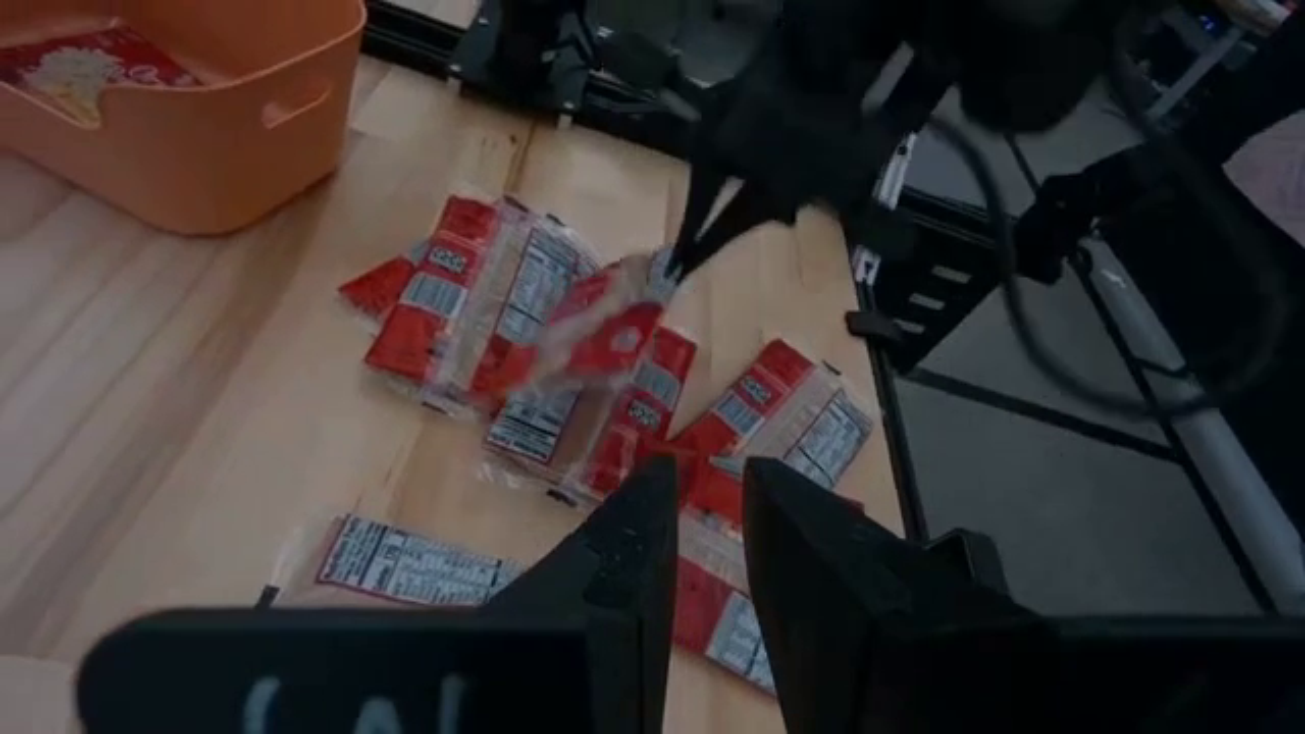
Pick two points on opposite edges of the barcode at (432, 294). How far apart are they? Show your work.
True size ≈ 3.5 cm
Opposite edges: (407, 286), (459, 304)
Size in pixels = √((459 - 407)² + (304 - 286)²) = 55 px
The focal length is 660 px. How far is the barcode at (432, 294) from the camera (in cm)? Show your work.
Distance = focal length · true size / size in pixels = 660 · 3.5 / 55 = 42.0 cm
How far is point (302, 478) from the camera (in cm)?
35.6
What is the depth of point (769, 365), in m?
0.510
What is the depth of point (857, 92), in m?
0.291
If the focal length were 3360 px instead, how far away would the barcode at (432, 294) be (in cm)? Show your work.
Distance = focal length · true size / size in pixels = 3360 · 3.5 / 55 = 213.8 cm
